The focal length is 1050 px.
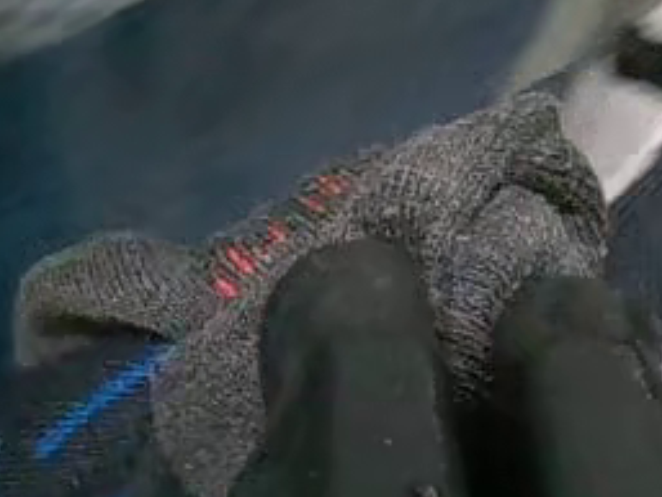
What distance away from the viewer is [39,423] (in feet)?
0.417

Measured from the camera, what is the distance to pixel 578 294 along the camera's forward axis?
0.280ft

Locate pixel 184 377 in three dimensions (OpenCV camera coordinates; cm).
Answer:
(-1.5, 1.3, 11.1)

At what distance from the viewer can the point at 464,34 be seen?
32.0 centimetres

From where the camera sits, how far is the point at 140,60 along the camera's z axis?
0.653 feet

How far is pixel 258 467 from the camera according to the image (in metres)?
0.072

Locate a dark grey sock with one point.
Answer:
(377, 184)

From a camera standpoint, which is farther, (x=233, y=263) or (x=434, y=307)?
(x=233, y=263)

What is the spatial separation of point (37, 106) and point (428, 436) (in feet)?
0.458

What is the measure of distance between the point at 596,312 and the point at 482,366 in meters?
0.010

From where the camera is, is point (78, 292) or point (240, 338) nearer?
point (240, 338)

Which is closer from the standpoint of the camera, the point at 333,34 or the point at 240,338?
the point at 240,338

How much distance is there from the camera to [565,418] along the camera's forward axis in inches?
2.67

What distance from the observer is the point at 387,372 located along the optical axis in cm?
7.1

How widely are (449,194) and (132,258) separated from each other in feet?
0.166

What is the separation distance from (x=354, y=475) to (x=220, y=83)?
0.561 feet

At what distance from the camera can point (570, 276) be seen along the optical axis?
3.59 inches

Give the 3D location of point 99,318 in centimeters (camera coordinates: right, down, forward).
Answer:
(-2.8, 0.8, 13.0)
